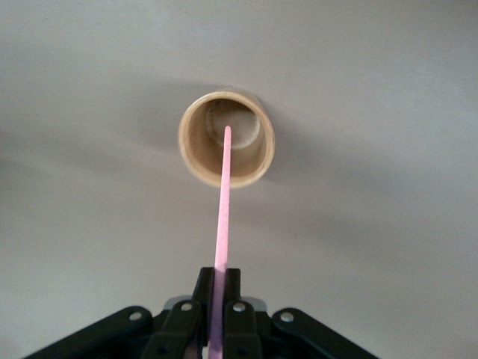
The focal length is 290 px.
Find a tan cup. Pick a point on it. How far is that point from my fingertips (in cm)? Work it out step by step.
Where the fingertips would meet: at (221, 286), depth ≈ 16.4 cm
Tan cup: at (233, 108), depth ≈ 33.7 cm
Ahead = object depth - fingertip depth = 33.7 - 16.4 = 17.3 cm
Right of the fingertips ≈ 0.2 cm
Down from the fingertips ≈ -14.4 cm
Distance = sqrt(ahead^2 + right^2 + down^2) = sqrt(17.3^2 + 0.2^2 + (-14.4)^2) = 22.5 cm
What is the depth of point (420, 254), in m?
0.42
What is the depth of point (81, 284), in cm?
44.9
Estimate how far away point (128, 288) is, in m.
0.45
